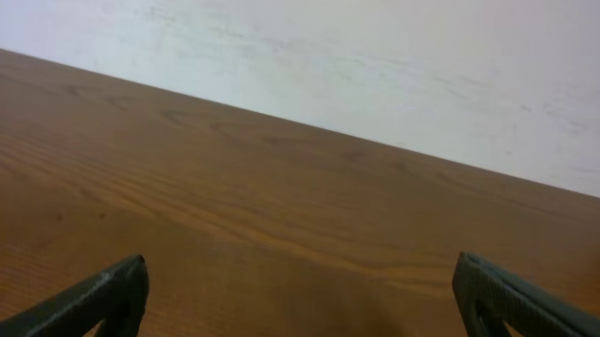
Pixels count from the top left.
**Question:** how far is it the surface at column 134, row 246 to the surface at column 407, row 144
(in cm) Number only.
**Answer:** 47.6

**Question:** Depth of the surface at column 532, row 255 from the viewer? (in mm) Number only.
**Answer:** 395

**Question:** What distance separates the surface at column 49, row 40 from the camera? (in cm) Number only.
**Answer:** 63.9

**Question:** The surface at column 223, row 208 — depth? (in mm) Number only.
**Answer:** 365

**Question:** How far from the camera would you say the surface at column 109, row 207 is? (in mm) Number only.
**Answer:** 331

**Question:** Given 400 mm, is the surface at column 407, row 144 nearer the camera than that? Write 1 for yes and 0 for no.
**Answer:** 0

